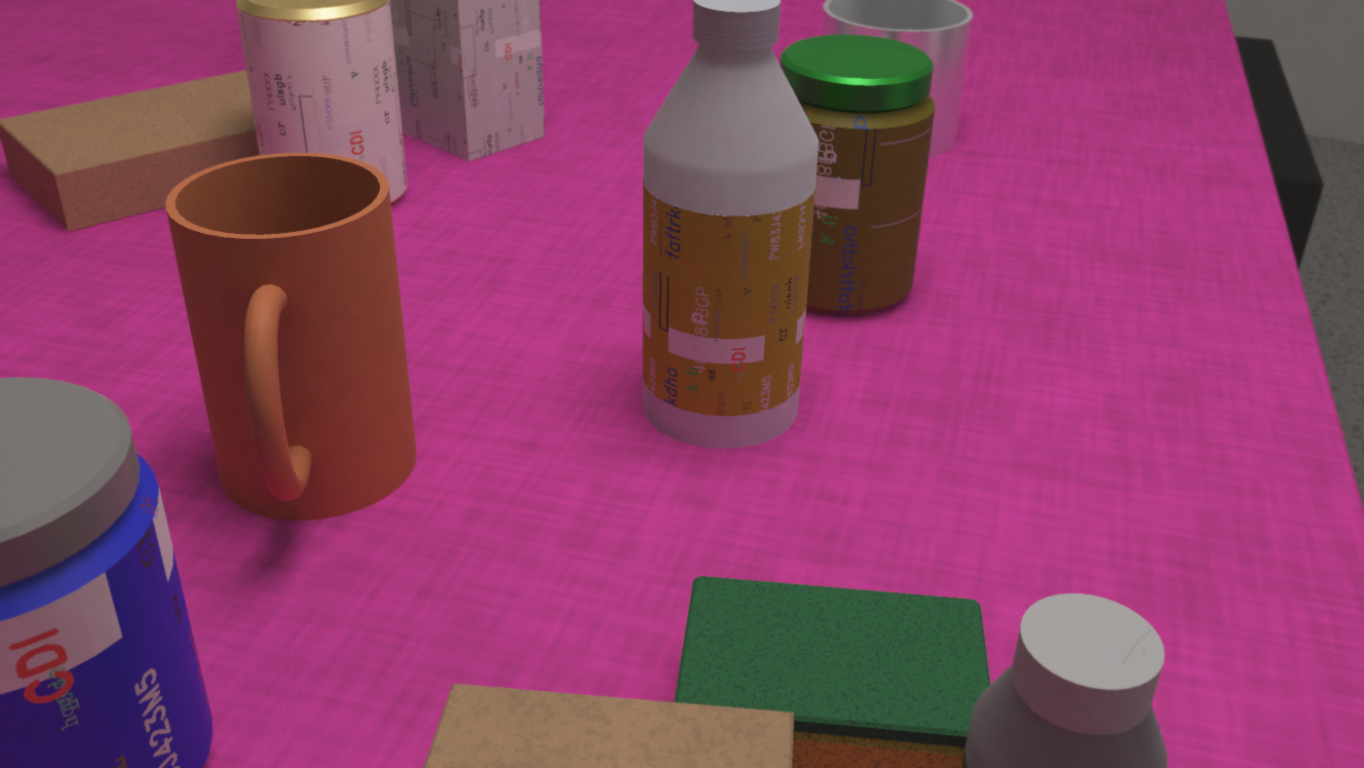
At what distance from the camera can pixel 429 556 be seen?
452 mm

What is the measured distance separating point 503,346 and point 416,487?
0.108 m

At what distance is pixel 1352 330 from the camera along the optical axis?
2256 millimetres

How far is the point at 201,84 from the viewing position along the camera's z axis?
766 mm

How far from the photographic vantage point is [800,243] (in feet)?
1.578

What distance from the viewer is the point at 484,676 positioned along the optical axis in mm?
404

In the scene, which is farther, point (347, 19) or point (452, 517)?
point (347, 19)

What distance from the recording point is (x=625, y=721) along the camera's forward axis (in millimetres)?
332

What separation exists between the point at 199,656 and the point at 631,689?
13.5cm

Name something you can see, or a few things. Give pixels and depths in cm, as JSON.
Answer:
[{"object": "jar", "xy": [863, 165], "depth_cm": 56.2}, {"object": "can", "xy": [325, 81], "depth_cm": 64.2}]

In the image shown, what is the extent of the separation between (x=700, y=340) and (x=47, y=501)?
0.247 meters

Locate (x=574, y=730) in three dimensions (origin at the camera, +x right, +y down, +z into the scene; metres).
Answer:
(-0.027, 0.087, 0.329)

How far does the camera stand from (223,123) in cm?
71.3

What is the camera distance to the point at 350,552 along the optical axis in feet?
1.488

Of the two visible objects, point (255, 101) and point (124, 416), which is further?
point (255, 101)

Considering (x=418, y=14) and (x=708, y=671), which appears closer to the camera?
(x=708, y=671)

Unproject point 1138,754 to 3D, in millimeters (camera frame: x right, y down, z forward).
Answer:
(97, 79, 281)

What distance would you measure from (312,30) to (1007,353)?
1.179 feet
